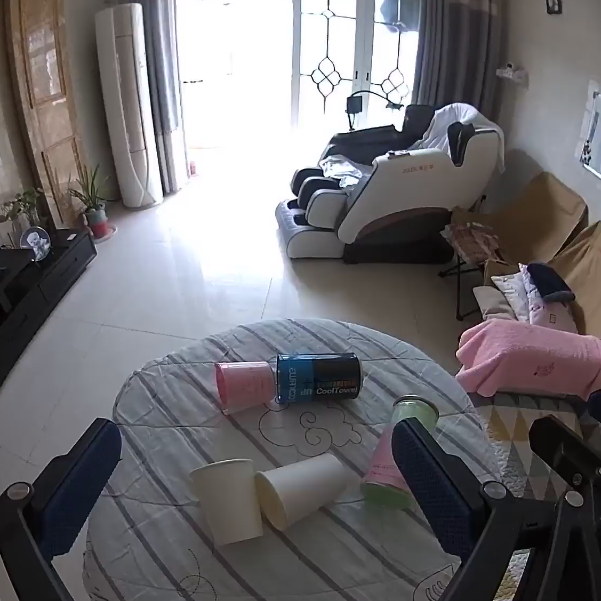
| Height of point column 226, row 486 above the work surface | 6.0 centimetres |
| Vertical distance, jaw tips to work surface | 27.8 centimetres |
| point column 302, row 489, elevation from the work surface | 5.9 centimetres |
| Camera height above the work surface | 39.7 centimetres |
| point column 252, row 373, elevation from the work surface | 5.3 centimetres |
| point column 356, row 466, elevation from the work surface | 0.0 centimetres |
